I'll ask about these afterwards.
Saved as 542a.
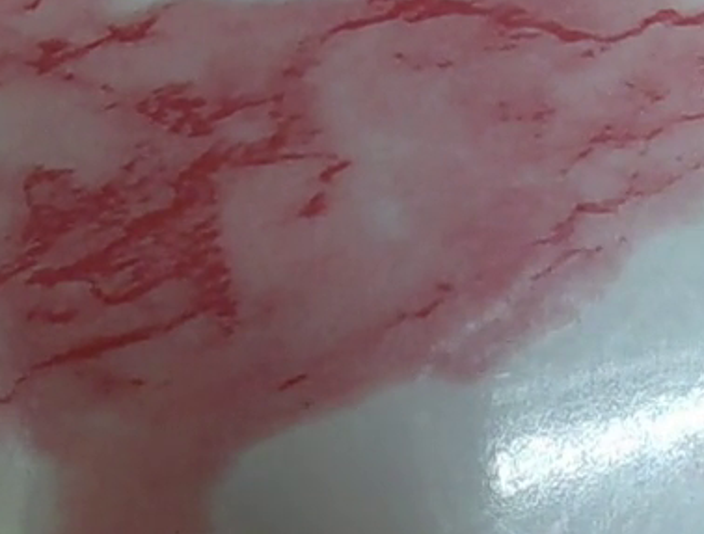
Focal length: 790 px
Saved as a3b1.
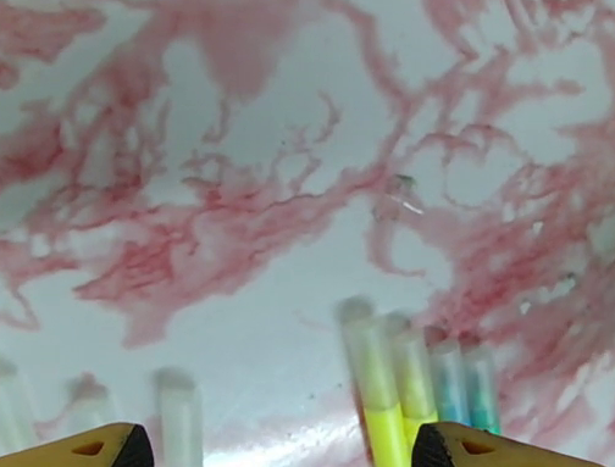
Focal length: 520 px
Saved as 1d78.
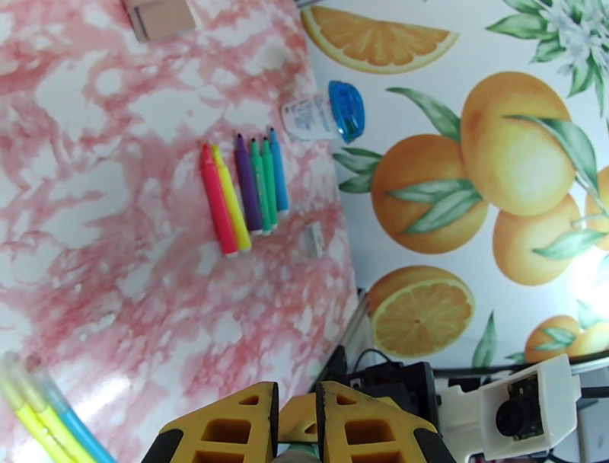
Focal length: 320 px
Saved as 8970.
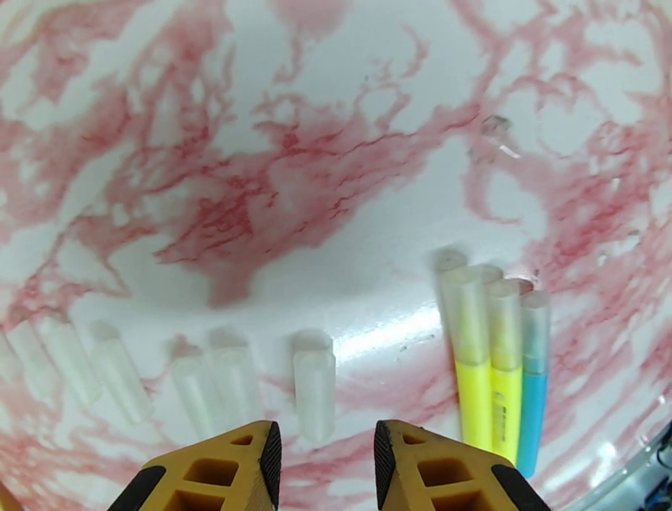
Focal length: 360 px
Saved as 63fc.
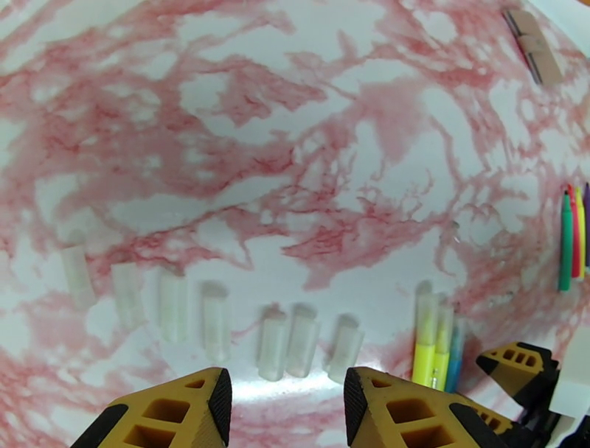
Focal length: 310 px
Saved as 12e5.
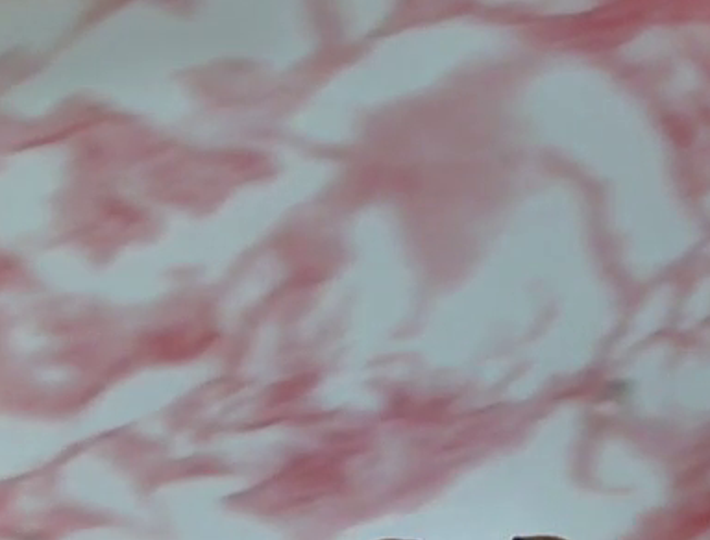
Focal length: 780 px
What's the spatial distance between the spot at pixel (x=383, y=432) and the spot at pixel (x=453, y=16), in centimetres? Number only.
12.6

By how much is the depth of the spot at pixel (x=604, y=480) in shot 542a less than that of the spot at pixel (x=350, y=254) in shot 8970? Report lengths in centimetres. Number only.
4.6

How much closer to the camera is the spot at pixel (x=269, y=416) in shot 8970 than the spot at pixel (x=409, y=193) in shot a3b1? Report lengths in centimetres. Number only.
6.2

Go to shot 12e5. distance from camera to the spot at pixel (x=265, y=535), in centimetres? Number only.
22.5

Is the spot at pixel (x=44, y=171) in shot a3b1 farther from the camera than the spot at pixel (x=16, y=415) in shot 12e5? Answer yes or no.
No

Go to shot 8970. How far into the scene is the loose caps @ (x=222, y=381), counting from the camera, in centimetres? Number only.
13.2

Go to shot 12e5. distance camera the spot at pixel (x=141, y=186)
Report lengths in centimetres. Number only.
21.4

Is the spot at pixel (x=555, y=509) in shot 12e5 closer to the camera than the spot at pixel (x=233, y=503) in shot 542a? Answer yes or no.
No

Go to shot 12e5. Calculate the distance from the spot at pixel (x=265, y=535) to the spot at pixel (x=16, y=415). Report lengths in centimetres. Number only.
8.1

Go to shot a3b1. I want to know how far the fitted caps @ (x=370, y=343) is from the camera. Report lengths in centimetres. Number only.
19.3

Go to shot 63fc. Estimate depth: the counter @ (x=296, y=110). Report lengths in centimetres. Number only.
17.9

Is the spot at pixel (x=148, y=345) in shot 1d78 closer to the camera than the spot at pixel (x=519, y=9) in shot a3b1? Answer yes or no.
No

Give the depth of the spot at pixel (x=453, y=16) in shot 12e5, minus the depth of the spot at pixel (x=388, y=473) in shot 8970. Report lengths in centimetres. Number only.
15.8

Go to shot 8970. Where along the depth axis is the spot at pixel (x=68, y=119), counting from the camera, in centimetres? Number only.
9.5

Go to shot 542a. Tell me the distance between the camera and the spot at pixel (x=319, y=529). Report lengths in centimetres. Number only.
7.2

